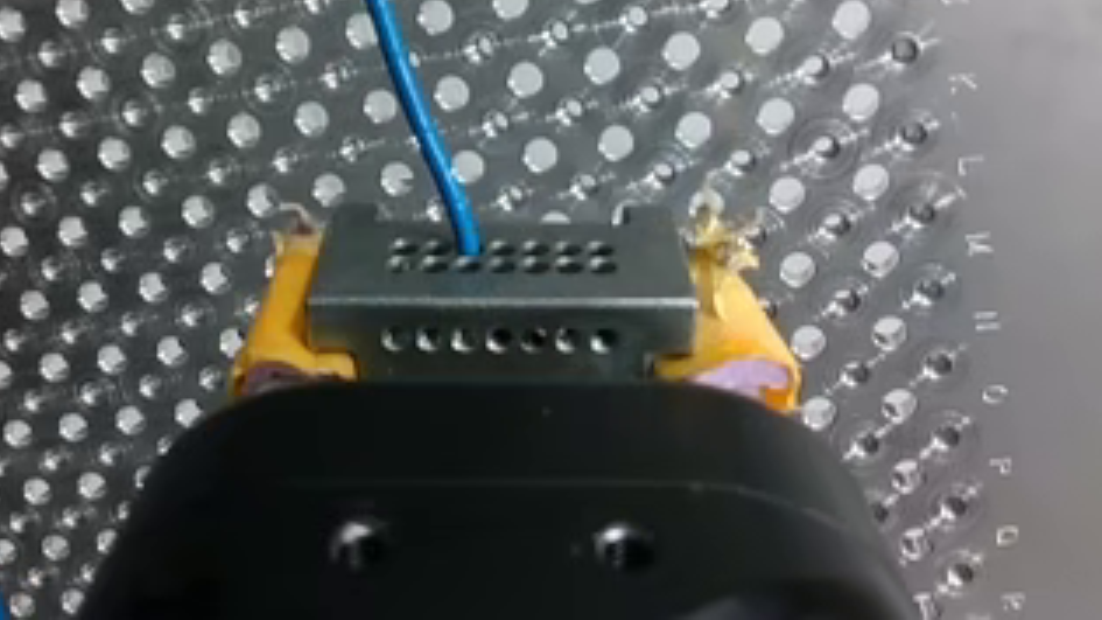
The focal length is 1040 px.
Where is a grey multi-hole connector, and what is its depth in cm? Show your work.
Position in the image: (568, 306)
Edge pixels: (313, 292), (690, 292)
Size in pixels = 690 - 313 = 377 px
Physical size ≈ 4.3 cm
Depth = focal length × physical size / size in pixels = 1040 × 4.3 / 377 = 11.9 cm
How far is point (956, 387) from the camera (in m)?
0.270
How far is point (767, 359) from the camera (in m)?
0.118
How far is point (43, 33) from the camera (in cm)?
29.4
